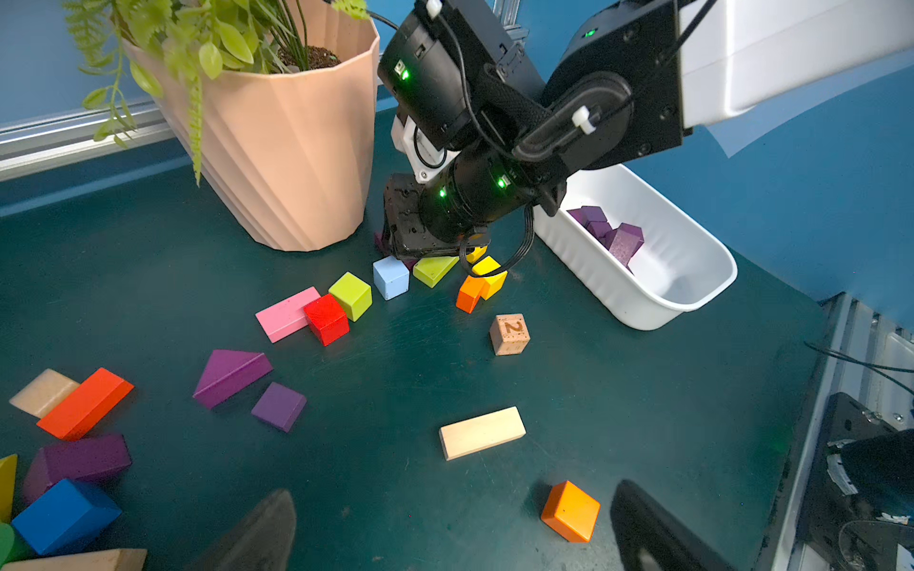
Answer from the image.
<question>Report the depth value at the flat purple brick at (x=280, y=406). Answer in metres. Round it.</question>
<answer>0.26 metres, roughly.</answer>
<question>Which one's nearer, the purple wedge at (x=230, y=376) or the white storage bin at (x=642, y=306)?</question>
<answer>It looks like the purple wedge is nearer.</answer>
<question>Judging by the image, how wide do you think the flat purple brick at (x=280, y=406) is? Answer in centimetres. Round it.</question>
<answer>I'd put it at 3 centimetres.</answer>
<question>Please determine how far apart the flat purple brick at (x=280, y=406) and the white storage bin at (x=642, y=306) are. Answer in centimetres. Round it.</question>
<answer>roughly 37 centimetres</answer>
